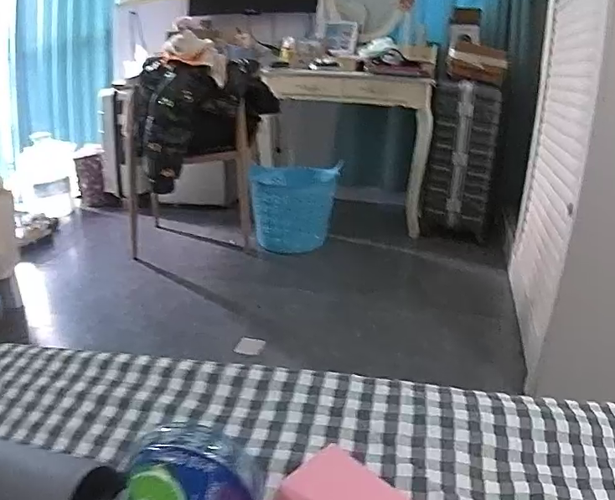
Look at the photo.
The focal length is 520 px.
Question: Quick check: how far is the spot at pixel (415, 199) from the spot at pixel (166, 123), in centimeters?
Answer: 112.1 cm

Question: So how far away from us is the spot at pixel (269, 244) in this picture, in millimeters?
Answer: 2053 mm

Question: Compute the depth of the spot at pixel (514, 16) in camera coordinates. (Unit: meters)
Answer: 2.149 m

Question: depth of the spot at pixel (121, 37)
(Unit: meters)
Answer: 2.849 m

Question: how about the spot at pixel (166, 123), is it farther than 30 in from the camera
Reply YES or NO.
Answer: YES

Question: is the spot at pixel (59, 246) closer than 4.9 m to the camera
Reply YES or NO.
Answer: YES

